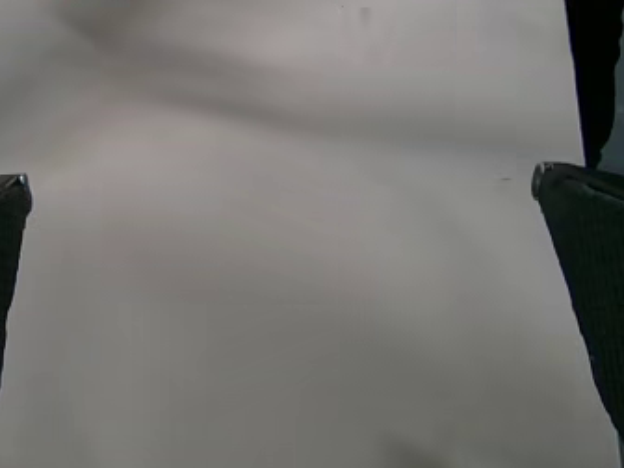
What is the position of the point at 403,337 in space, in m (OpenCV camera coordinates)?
(0.018, 0.021, 0.155)

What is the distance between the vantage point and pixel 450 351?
15.3 centimetres

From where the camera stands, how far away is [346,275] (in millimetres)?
166

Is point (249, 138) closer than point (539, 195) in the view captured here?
No

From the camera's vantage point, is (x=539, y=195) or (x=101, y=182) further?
(x=101, y=182)

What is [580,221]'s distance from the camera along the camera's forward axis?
0.316 ft

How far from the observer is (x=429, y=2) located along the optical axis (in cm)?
25.0

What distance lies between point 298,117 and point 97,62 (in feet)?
0.229

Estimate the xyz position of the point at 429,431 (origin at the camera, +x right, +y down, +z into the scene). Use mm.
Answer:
(21, 36, 143)

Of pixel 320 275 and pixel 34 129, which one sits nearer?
pixel 320 275

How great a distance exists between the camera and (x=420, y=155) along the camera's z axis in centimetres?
19.6

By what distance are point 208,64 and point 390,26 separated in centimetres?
6.2

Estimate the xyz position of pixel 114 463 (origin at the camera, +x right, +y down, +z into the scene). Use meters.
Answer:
(-0.036, 0.041, 0.133)

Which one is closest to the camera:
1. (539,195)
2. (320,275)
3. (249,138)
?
(539,195)

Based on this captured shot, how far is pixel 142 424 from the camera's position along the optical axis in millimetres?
139

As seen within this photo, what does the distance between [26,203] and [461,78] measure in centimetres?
15.3

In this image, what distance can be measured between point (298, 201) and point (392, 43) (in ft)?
0.257

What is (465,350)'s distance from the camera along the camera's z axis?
0.154 meters

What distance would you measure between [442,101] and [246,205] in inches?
2.73

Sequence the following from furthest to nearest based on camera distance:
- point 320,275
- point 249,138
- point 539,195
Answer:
point 249,138, point 320,275, point 539,195

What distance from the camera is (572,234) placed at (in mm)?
98

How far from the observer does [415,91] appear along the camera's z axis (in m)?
0.215

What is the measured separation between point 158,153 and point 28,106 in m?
0.047
